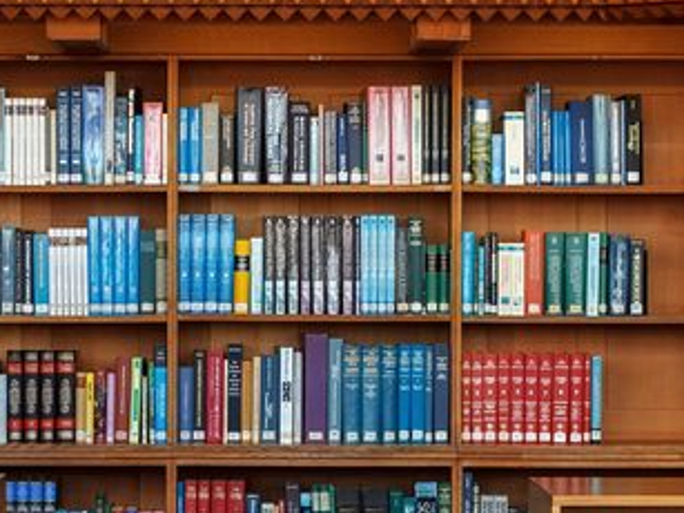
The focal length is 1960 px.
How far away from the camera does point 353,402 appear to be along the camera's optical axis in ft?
22.5

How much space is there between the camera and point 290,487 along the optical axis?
22.3 ft

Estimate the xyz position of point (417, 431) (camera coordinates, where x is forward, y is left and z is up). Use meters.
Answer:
(6.84, -0.26, -0.61)

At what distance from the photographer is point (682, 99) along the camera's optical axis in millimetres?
7190

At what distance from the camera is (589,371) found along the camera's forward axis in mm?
6916

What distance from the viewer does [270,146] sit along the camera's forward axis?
6836 millimetres

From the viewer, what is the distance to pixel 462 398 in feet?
22.5

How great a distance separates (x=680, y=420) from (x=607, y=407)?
0.89 ft

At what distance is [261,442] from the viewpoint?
22.5 ft

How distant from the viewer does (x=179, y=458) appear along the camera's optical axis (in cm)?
670

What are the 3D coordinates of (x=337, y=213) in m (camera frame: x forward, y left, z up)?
(7.16, 0.02, 0.16)

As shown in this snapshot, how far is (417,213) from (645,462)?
1.19 m

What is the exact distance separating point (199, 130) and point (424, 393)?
1.20 meters

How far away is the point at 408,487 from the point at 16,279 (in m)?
1.57

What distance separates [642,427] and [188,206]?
183cm

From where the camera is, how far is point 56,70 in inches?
277

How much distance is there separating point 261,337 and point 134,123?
0.92 m

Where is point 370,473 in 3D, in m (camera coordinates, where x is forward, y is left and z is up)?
(7.06, -0.10, -0.78)
